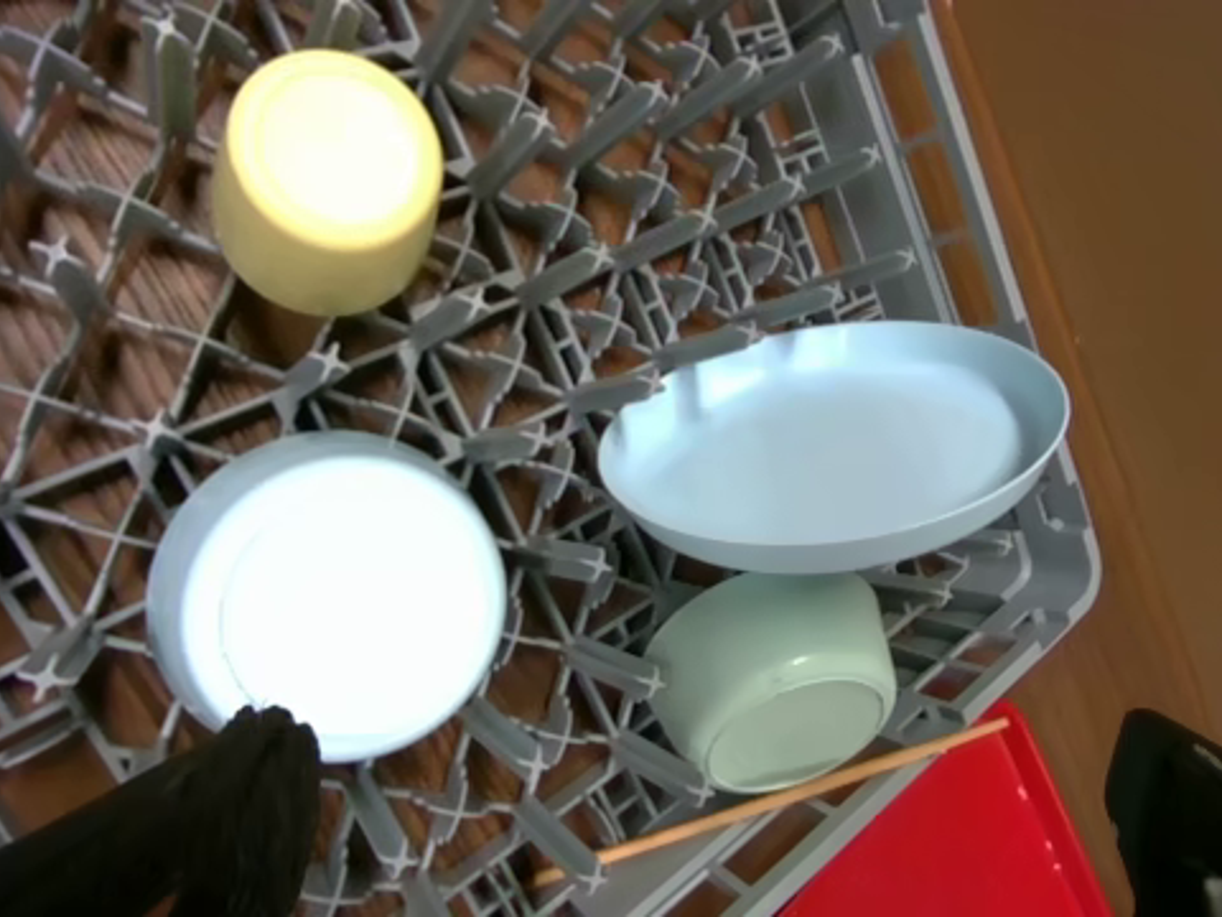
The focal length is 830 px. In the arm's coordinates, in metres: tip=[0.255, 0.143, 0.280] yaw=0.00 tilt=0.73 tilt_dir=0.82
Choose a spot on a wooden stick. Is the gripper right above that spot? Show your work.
Wooden stick: at (907, 755)
Where the gripper would land: (386, 590)
Error right in the picture: about 0.229 m
Error up in the picture: about -0.086 m
Picture right, in the arm's axes = (cos(yaw), sin(yaw)) = (cos(0.00), sin(0.00)) = (1.000, 0.000)
Picture up, in the arm's axes = (-sin(yaw), cos(yaw)) = (0.000, 1.000)
Move = error right * picture right + error up * picture up = 0.229 * (1.000, 0.000) + (-0.086) * (0.000, 1.000) = (0.229, -0.086) m
New position = tip + move = (0.255, 0.143) + (0.229, -0.086) = (0.484, 0.057) m
Length of the move = sqrt(0.229^2 + (-0.086)^2) = 0.245 m
Lined up (within 0.02 m)? 0.245 >= 0.02, so no
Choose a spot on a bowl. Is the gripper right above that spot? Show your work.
Bowl: at (772, 701)
Where the gripper would land: (386, 590)
Error right in the picture: about 0.143 m
Error up in the picture: about -0.049 m
Picture right, in the arm's axes = (cos(yaw), sin(yaw)) = (cos(0.00), sin(0.00)) = (1.000, 0.000)
Picture up, in the arm's axes = (-sin(yaw), cos(yaw)) = (0.000, 1.000)
Move = error right * picture right + error up * picture up = 0.143 * (1.000, 0.000) + (-0.049) * (0.000, 1.000) = (0.143, -0.049) m
New position = tip + move = (0.255, 0.143) + (0.143, -0.049) = (0.398, 0.094) m
Length of the move = sqrt(0.143^2 + (-0.049)^2) = 0.151 m
Lined up (within 0.02 m)? 0.151 >= 0.02, so no
